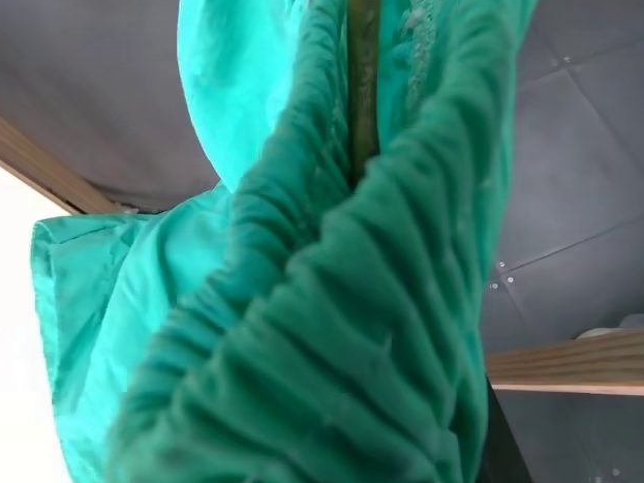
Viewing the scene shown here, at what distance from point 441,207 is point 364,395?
2.9 cm

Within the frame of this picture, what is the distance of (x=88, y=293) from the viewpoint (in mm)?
178

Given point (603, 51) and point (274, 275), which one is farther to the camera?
point (603, 51)

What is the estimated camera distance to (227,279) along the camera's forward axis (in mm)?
62

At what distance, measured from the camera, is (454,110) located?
0.066m

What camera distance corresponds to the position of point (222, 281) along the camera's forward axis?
6.2cm

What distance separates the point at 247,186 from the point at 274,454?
0.041 metres

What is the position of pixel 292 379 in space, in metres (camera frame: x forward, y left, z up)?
(0.052, 0.004, -0.018)

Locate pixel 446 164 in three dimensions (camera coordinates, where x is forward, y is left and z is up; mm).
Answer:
(63, -19, 12)

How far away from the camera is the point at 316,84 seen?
0.247 feet

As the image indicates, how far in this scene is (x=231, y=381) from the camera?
51 millimetres

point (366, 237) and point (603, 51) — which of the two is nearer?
point (366, 237)

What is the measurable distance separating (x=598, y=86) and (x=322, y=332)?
1.143 m

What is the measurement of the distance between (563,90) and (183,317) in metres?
1.118

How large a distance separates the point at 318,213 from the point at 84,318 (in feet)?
0.493

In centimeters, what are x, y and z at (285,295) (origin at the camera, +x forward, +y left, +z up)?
(5.5, 0.5, -0.7)

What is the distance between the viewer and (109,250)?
18.3cm

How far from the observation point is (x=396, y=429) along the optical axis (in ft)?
0.180

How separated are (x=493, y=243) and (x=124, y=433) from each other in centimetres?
6.3

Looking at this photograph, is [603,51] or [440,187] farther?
[603,51]

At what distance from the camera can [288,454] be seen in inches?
1.99
